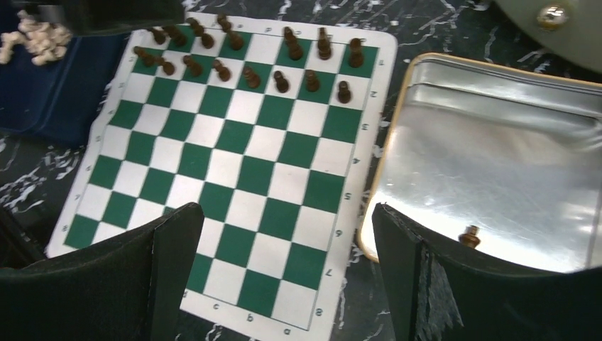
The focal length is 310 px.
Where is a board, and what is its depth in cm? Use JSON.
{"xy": [258, 153], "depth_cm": 32.8}
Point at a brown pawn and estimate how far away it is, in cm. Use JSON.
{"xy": [193, 65], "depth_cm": 35.6}
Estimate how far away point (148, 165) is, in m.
0.352
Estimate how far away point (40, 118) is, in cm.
32.8
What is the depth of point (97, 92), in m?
0.381
